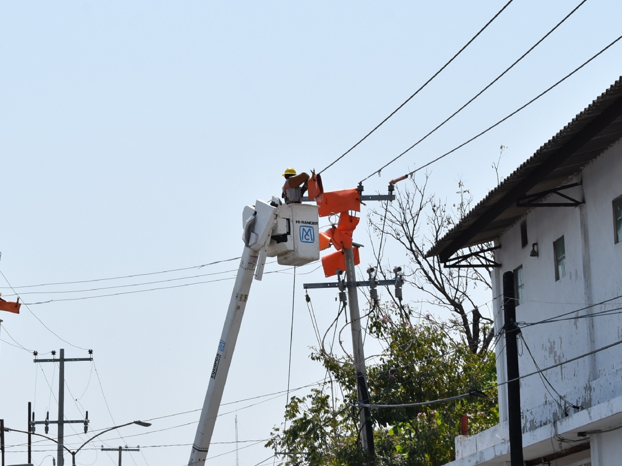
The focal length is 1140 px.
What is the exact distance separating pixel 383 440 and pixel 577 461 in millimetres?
6046

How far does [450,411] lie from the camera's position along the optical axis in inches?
1261

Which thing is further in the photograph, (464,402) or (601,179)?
(464,402)

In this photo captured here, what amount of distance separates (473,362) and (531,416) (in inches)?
329

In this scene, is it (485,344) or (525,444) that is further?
(485,344)

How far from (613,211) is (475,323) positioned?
749 inches

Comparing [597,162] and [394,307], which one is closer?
[597,162]

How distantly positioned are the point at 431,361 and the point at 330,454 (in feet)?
12.9

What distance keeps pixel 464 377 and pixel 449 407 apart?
0.97 meters

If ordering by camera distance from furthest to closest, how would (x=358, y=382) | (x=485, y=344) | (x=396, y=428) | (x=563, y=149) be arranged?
(x=485, y=344) > (x=396, y=428) > (x=358, y=382) > (x=563, y=149)

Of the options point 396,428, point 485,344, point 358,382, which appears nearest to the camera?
point 358,382

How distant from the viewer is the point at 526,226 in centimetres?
2412

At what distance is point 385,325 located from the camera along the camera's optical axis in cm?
3232

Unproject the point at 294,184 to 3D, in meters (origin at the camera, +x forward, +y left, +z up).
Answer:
(19.56, 0.28, 0.84)

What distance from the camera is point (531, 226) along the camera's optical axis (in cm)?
2383

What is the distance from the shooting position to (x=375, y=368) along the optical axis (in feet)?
103

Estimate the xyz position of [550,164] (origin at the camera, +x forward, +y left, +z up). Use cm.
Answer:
(1974, -414, 118)

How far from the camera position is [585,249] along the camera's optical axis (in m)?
20.8

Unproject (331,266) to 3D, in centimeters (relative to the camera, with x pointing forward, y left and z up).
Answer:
(2583, -47, -77)

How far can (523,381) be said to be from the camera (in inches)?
966

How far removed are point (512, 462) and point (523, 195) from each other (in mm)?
5457

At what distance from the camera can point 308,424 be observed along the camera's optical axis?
32817mm

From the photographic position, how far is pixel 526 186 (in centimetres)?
2089
